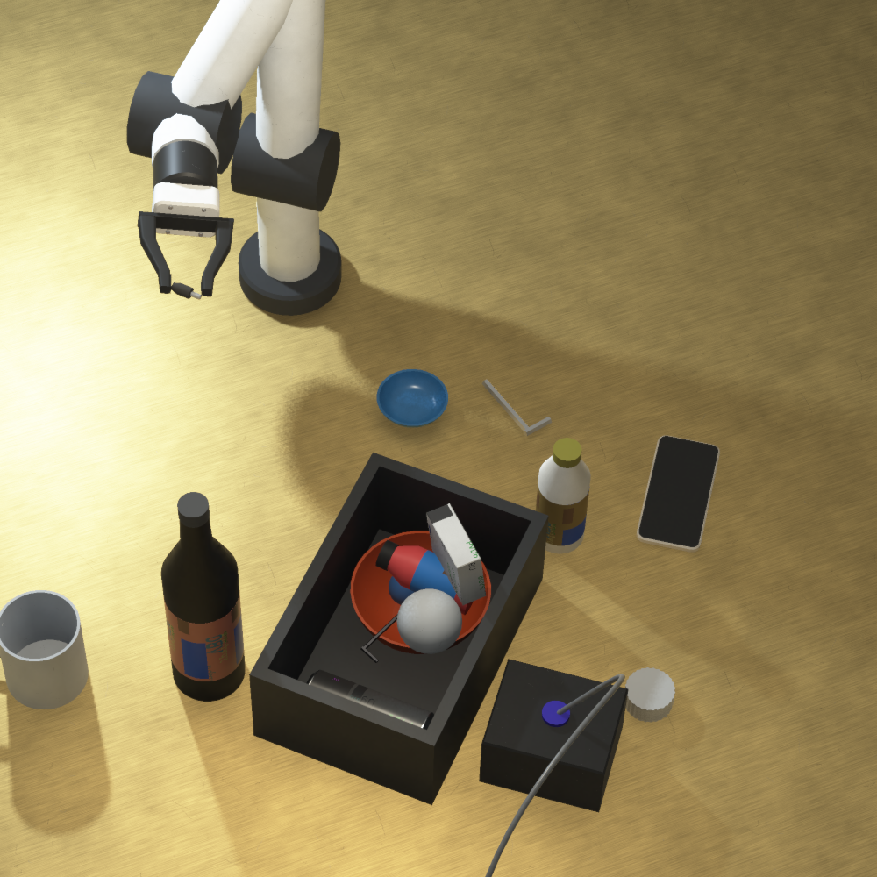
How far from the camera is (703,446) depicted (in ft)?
9.47

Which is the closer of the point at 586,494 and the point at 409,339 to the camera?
the point at 586,494

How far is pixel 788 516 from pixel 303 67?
72.0 centimetres

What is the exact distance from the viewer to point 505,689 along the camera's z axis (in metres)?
2.61

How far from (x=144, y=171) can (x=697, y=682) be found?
0.95 meters

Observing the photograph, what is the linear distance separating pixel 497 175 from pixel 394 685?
0.73 m

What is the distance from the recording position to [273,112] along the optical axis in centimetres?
278.9

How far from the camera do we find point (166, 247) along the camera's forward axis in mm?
3056

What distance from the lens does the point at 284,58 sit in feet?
8.98

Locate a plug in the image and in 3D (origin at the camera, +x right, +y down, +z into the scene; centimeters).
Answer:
(185, 291), at (-25.2, -14.6, 257.7)

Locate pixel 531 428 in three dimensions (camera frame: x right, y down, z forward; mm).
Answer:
(104, -11, 2899)

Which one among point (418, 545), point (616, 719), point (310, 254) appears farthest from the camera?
point (310, 254)

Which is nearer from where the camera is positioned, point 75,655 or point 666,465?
point 75,655

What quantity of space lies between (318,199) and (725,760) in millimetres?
756

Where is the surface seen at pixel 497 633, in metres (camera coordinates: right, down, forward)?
(0.060, 0.199, 2.643)

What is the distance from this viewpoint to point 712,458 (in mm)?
2878

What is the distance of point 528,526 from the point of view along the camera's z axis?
2.70m

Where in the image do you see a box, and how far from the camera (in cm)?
(456, 554), 262.1 cm

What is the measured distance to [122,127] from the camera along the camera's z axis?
317.0cm
